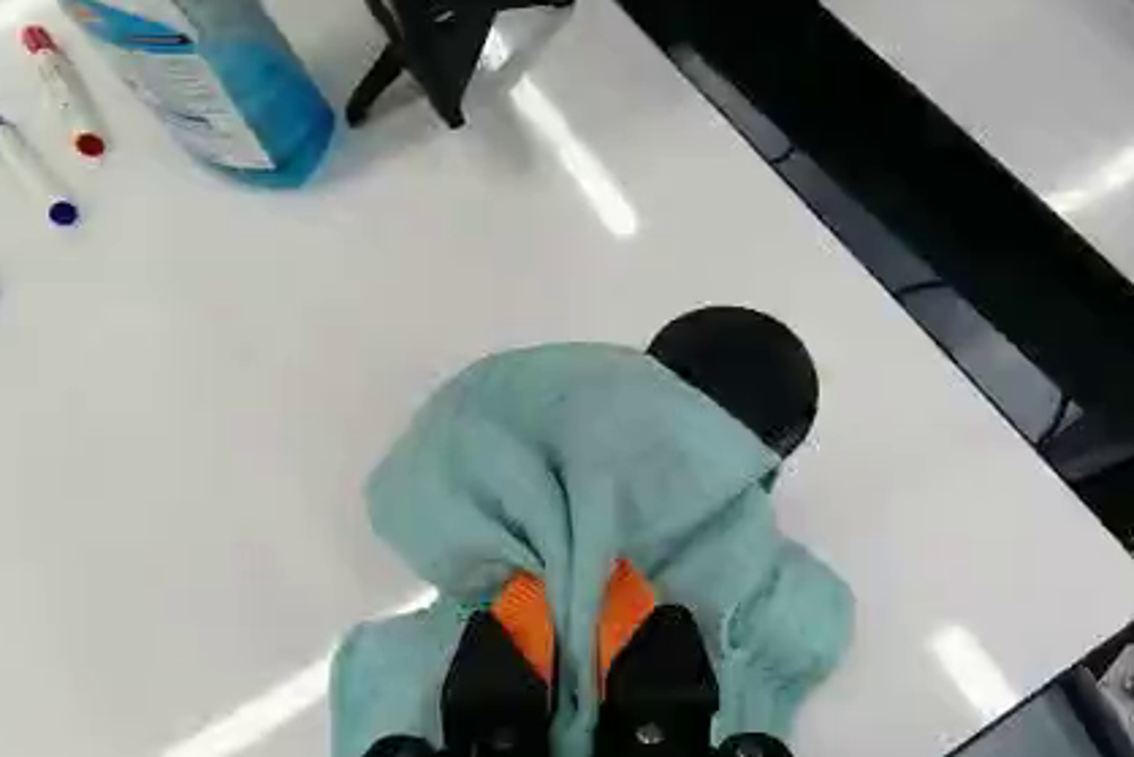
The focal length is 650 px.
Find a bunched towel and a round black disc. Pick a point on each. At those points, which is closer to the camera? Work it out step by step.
Bunched towel: at (584, 451), depth ~ 19.5 cm
Round black disc: at (739, 375), depth ~ 32.3 cm
Compare the depths: 19.5 < 32.3
Closer to the camera: bunched towel
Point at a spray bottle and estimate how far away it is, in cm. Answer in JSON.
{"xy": [196, 31], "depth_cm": 28.7}
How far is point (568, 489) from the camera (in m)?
0.19
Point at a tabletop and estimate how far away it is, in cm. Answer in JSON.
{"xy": [218, 508], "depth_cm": 33.7}
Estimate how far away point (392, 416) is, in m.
0.34
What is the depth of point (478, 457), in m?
0.20
